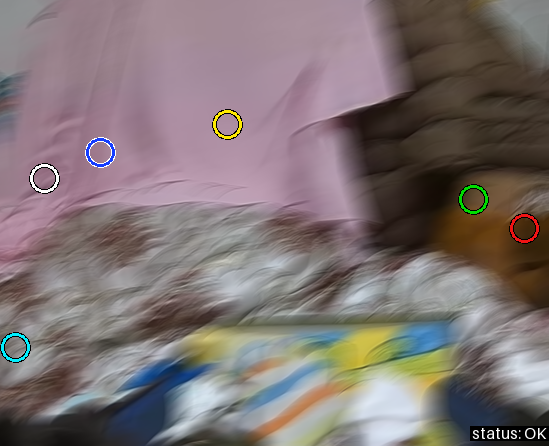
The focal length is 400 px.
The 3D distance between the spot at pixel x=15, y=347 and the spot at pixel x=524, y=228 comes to 79 cm.
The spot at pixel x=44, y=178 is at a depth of 111 cm.
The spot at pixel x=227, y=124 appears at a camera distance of 115 cm.
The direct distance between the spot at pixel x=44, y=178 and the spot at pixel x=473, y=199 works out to 117 cm.
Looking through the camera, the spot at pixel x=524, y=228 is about 49 cm away.
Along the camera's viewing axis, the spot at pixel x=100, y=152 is 112 cm out.
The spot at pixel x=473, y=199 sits 69 cm from the camera.
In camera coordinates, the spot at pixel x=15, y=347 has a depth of 52 cm.
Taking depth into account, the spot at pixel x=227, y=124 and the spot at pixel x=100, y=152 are 39 cm apart.
